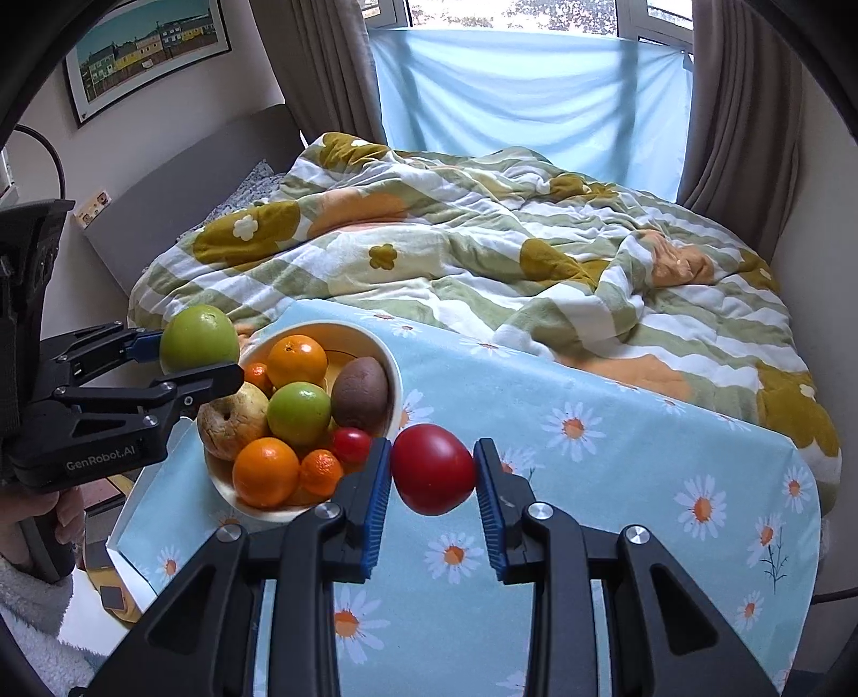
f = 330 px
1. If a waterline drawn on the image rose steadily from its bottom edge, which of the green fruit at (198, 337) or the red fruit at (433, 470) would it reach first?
The red fruit.
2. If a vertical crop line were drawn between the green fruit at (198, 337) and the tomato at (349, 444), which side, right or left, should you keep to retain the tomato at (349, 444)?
Right.
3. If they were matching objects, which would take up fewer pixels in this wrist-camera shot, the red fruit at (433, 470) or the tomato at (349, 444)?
The tomato.
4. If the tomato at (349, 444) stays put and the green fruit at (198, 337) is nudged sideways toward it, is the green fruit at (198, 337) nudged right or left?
Right.
